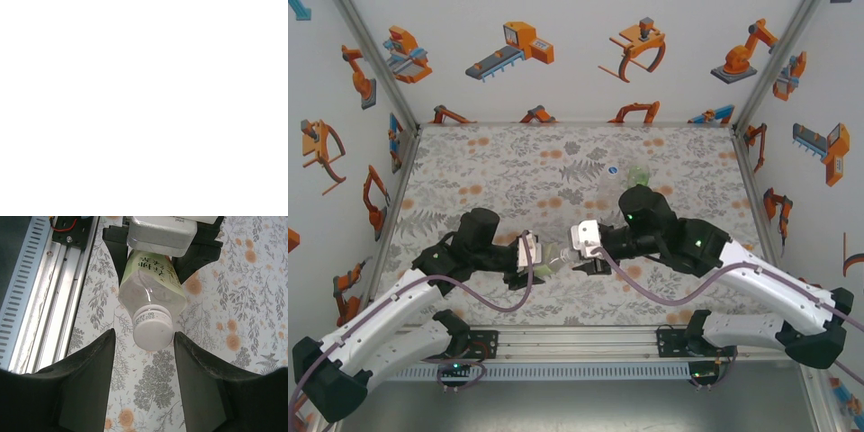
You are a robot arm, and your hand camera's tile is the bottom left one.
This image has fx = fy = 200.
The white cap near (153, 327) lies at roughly 14 centimeters from the camera.
